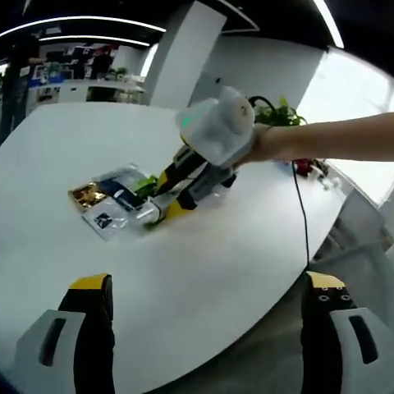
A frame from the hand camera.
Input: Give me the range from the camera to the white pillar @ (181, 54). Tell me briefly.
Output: The camera is 1.97 m from the white pillar @ (181, 54).
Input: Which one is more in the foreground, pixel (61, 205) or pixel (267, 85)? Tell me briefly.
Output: The nearer one is pixel (61, 205).
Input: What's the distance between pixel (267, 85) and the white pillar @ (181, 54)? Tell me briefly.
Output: That's roughly 1.42 m.
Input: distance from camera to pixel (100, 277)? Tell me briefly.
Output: 0.09 m, roughly.
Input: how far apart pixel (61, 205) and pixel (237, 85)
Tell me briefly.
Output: Somewhere around 3.14 m.
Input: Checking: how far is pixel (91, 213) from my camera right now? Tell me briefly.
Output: I'd say 0.23 m.
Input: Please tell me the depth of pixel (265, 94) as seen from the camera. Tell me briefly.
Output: Somewhere near 2.20 m.
